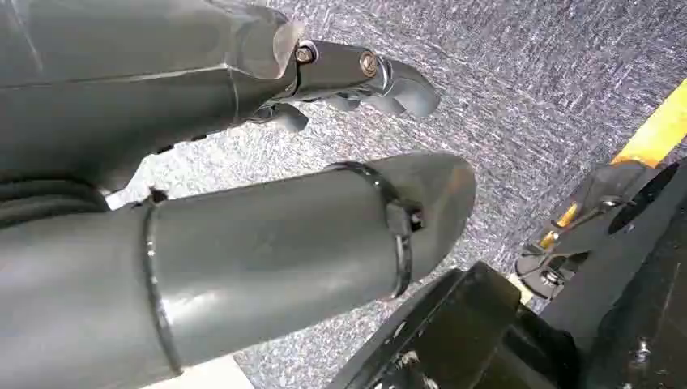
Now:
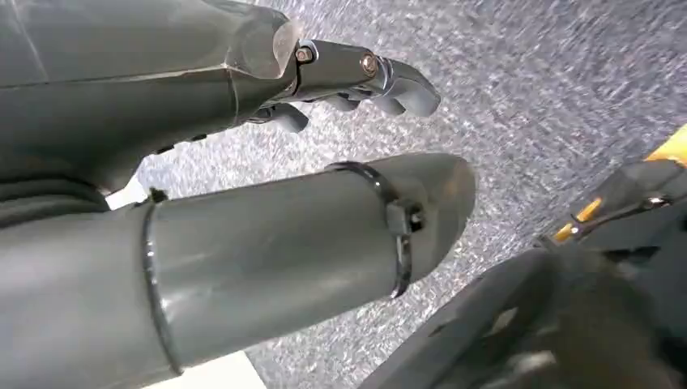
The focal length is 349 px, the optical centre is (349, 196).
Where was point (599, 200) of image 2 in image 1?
[576, 205]
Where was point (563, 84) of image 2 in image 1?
[526, 101]
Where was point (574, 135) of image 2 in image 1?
[544, 146]
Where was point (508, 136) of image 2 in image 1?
[483, 153]
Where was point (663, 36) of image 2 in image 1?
[607, 49]
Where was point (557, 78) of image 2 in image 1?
[520, 95]
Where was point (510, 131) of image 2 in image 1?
[485, 148]
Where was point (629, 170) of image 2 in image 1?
[598, 174]
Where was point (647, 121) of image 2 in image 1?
[607, 127]
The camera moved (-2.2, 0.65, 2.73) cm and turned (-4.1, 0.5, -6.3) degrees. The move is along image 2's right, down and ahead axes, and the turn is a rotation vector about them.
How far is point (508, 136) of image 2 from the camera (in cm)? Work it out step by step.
In image 1: (483, 153)
Lens distortion: small
Without the rotation = (483, 153) rotated by (4.1, -0.5, 6.3) degrees = (486, 143)
Shift in x = 486 − 508 = -22 px
Pixels from centre = 486 − 349 = 137 px
Depth = (focal length × move right − pixels from centre × move ahead) ÷ shift = (349 × (-2.2) − 137 × 2.73) ÷ (-22) = (-767.8 − 374.01) ÷ (-22) = -1141.81 ÷ (-22) = 51.9 cm
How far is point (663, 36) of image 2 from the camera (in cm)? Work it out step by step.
In image 1: (607, 49)
Lens distortion: small
Without the rotation = (607, 49) rotated by (4.1, -0.5, 6.3) degrees = (626, 50)
Shift in x = 626 − 663 = -37 px
Pixels from centre = 626 − 349 = 277 px
Depth = (focal length × move right − pixels from centre × move ahead) ÷ shift = (349 × (-2.2) − 277 × 2.73) ÷ (-37) = (-767.8 − 756.21) ÷ (-37) = -1524.01 ÷ (-37) = 41.2 cm
